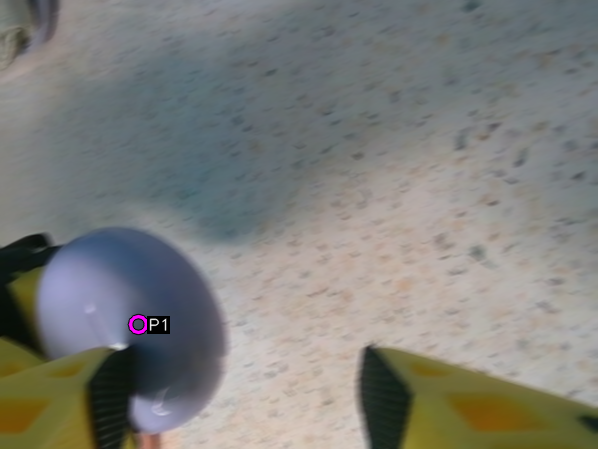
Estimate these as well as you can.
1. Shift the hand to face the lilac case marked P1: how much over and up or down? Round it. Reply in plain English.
2 cm to the left and 1 cm up in the gripper's frame.
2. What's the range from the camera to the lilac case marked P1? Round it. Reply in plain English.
The lilac case marked P1 sits about 9 cm away.
